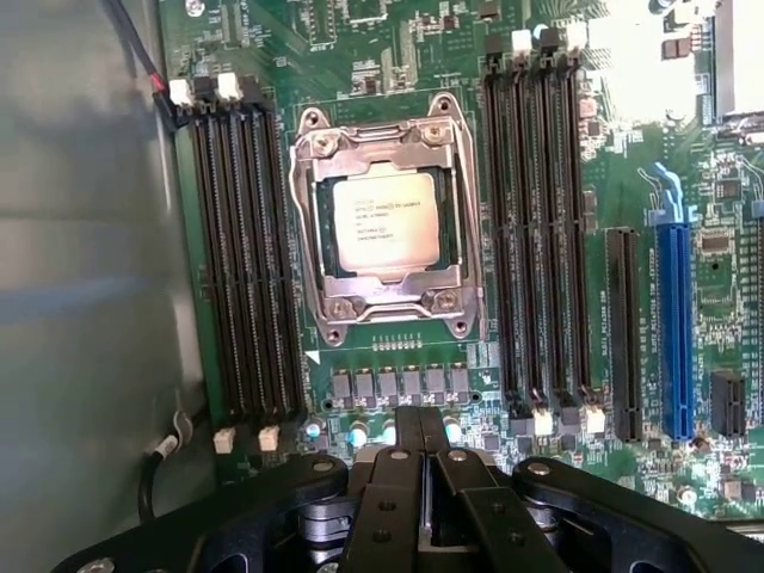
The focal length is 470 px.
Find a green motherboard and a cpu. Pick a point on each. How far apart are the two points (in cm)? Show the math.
Green motherboard: at (406, 54), depth ≈ 19.4 cm
Cpu: at (384, 219), depth ≈ 19.5 cm
Gap across the image ≈ 6.9 cm
Depth gap = 19.5 - 19.4 = 0.1 cm
Distance = √(gap across the image² + depth gap²) = √(6.9² + 0.1²) = 6.9 cm
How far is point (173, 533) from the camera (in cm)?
7.9
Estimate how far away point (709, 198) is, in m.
0.190
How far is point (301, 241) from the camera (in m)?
0.206
